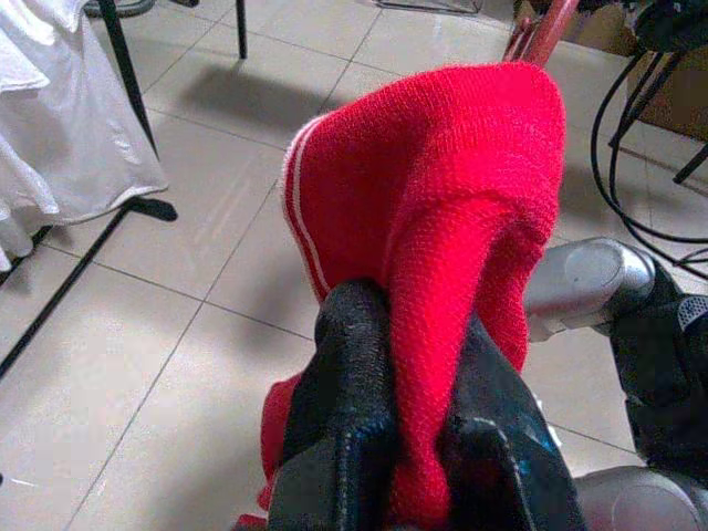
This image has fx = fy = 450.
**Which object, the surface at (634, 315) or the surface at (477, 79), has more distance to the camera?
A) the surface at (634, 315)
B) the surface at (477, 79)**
A

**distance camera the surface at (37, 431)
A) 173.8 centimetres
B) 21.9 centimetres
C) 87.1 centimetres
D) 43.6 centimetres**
C

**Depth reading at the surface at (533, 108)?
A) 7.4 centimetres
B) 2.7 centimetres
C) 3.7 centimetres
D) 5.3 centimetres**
A

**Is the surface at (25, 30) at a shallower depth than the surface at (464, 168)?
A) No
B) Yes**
A

